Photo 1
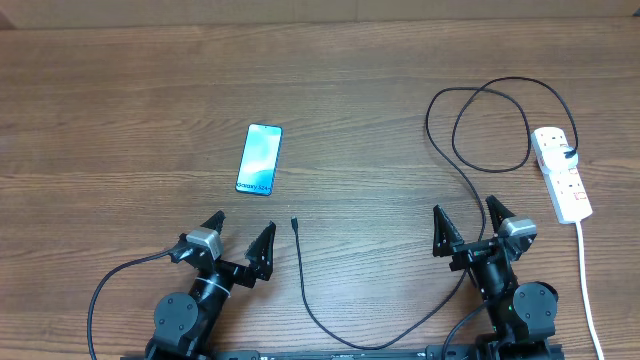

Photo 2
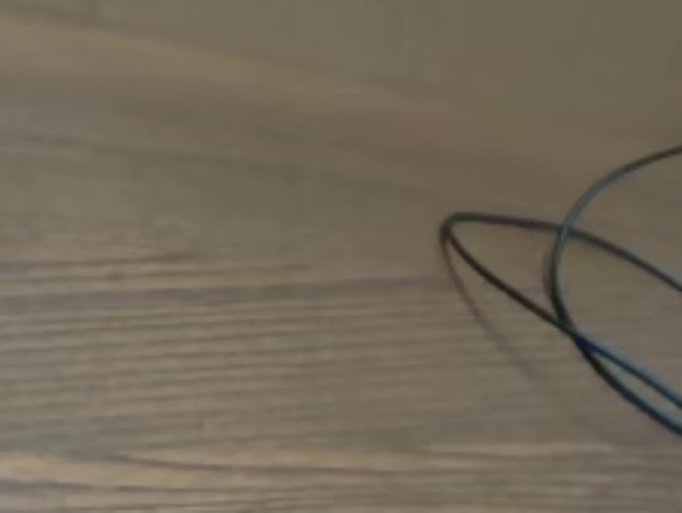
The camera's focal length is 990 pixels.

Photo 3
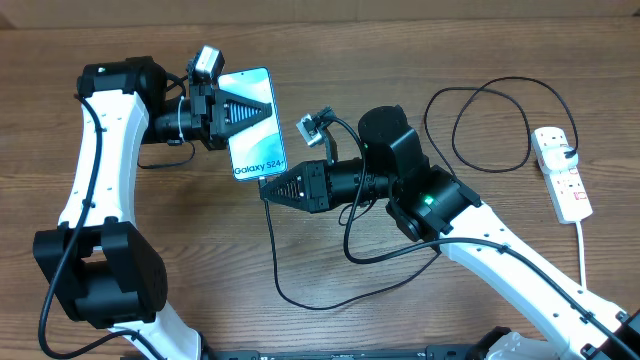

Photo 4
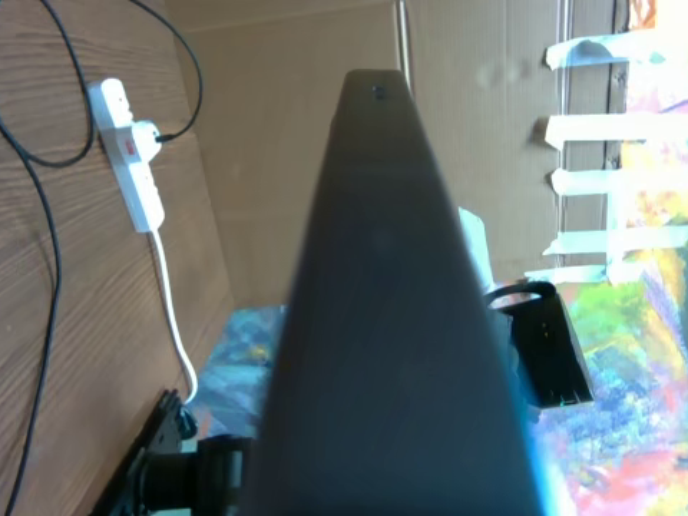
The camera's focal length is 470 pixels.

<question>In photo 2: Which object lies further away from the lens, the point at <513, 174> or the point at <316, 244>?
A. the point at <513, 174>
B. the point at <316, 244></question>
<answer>A</answer>
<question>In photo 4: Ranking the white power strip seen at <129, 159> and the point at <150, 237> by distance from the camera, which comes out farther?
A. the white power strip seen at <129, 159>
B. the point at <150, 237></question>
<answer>B</answer>
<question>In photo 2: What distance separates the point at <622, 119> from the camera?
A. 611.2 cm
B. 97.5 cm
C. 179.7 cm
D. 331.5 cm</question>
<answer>B</answer>
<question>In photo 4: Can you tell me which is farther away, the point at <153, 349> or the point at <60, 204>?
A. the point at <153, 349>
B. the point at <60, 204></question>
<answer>A</answer>
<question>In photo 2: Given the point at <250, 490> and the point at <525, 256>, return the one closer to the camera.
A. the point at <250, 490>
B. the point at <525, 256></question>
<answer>A</answer>
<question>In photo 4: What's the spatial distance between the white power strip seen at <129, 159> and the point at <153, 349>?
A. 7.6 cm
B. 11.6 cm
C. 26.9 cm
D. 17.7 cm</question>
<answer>C</answer>
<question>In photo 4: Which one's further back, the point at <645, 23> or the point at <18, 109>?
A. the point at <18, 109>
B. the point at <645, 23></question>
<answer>B</answer>
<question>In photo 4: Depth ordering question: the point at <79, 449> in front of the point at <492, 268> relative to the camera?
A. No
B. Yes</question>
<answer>B</answer>
